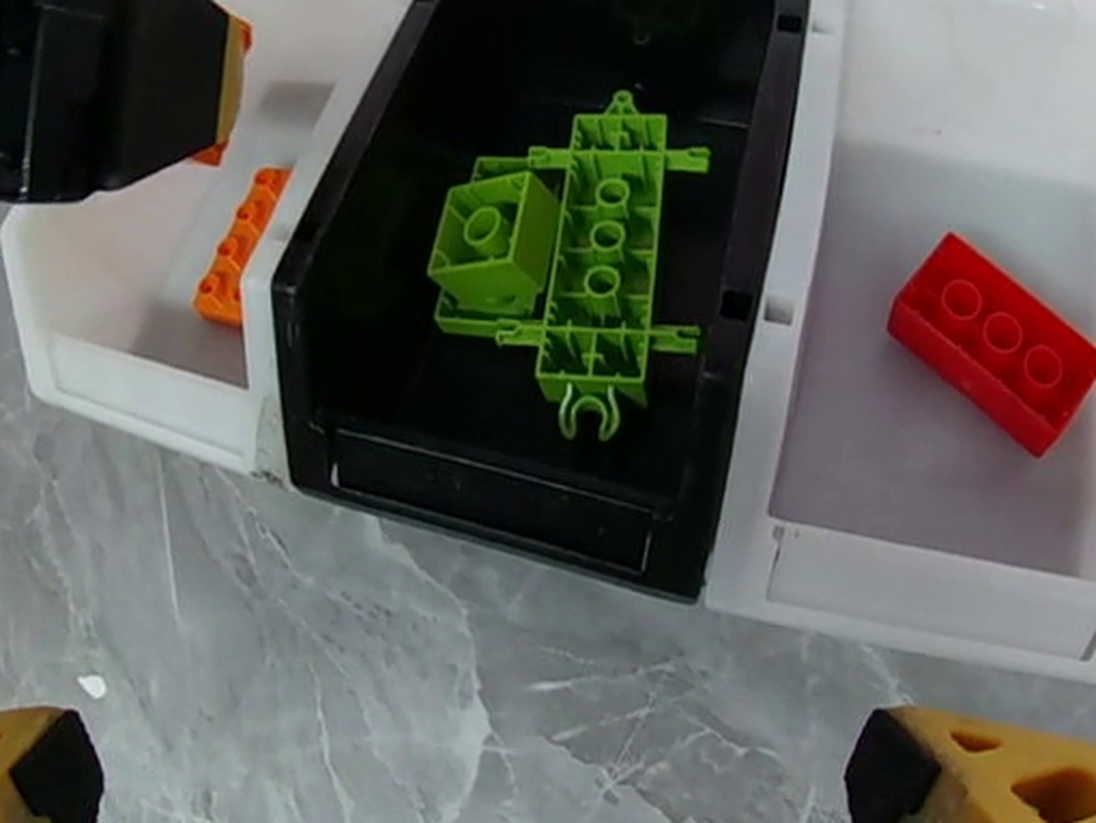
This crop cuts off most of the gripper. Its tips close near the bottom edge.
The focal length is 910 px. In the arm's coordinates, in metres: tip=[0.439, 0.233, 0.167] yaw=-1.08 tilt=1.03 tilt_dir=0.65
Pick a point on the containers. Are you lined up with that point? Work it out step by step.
Containers: pixel (957, 611)
Where the gripper would land if it went straight down: (620, 790)
Error right in the image ≈ 0.088 m
Error up in the image ≈ 0.030 m
Image right, in the arm's axes = (cos(yaw), sin(yaw)) = (cos(-1.08), sin(-1.08)) = (0.471, -0.882)
Image up, in the arm's axes = (-sin(yaw), cos(yaw)) = (0.882, 0.471)
Move = error right × image right + error up × image up = 0.088 × (0.471, -0.882) + 0.030 × (0.882, 0.471) = (0.068, -0.063) m
New position = tip + move = (0.439, 0.233) + (0.068, -0.063) = (0.507, 0.170) m
Distance to move = √(0.068² + (-0.063)²) = 0.093 m
Lined up (within 0.02 m)? 0.093 ≥ 0.02, so no
